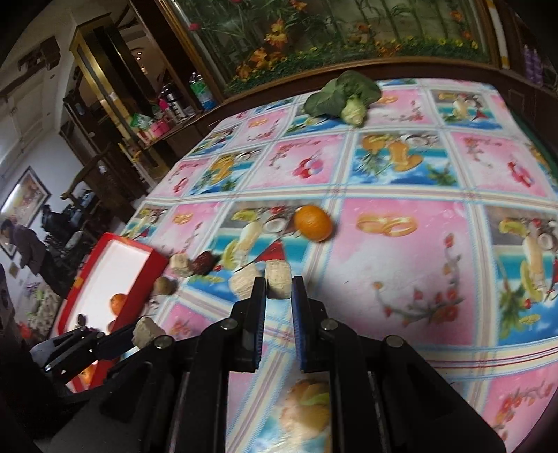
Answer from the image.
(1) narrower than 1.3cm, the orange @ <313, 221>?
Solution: no
